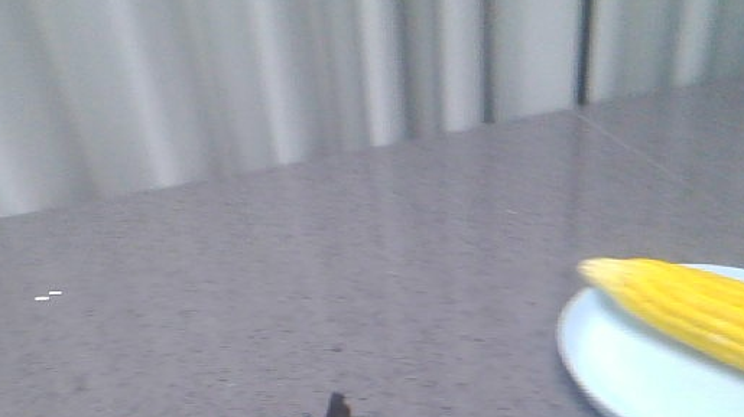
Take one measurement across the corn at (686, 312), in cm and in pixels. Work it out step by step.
Real size ≈ 4.5 cm
Edge pixels: (676, 340), (703, 271)
Size in pixels = √((703 − 676)² + (340 − 271)²) = 74 px
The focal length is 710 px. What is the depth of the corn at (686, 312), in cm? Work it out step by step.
Distance from the camera = focal length × real size / size in pixels = 710 × 4.5 / 74 = 43.2 cm
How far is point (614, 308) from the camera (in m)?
0.49
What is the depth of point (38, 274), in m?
0.64
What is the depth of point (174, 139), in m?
0.74
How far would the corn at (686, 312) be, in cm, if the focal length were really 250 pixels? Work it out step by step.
Distance from the camera = focal length × real size / size in pixels = 250 × 4.5 / 74 = 15.2 cm
